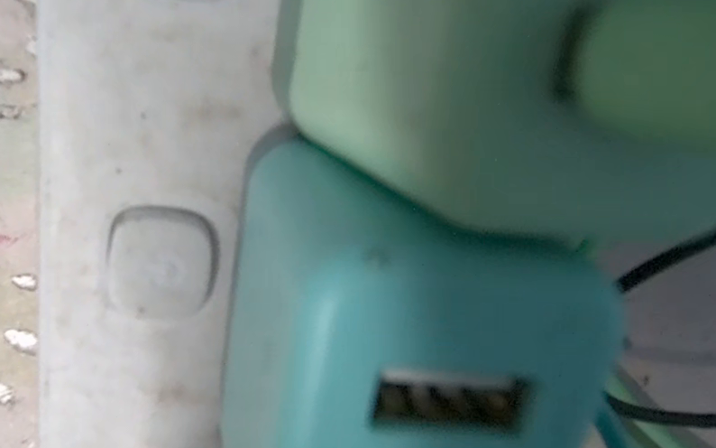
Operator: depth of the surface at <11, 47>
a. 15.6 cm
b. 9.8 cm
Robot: b
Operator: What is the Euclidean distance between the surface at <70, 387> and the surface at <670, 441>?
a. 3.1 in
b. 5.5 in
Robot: b
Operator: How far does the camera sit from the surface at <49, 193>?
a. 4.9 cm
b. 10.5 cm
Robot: b
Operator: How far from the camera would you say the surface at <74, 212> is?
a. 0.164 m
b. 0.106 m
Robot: b
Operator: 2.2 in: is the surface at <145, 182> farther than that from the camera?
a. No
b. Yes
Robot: b
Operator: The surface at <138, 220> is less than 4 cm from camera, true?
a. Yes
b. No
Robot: b
